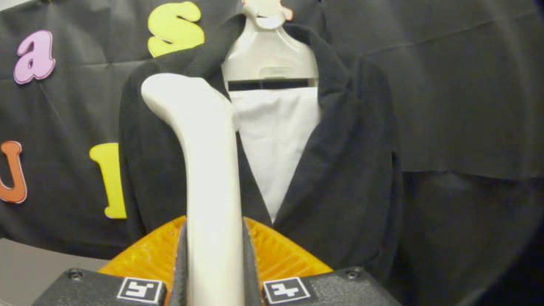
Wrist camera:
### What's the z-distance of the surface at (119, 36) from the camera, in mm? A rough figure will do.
576

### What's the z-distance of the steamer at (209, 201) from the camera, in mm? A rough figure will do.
119

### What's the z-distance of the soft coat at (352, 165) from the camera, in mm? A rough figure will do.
334

